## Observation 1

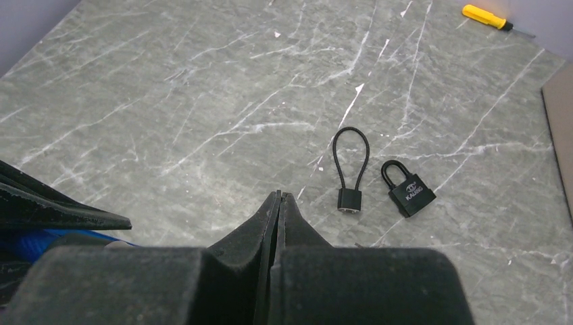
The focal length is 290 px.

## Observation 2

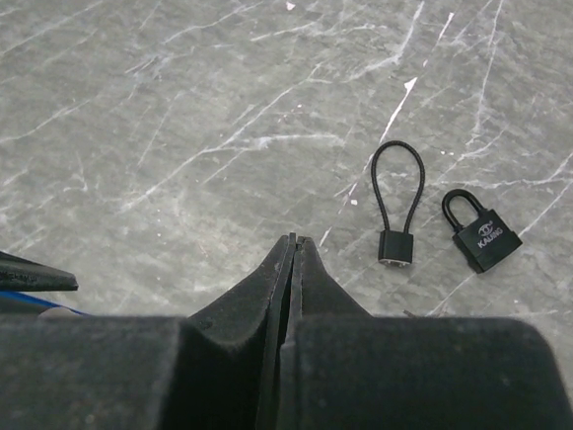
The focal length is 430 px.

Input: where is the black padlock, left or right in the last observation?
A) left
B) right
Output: B
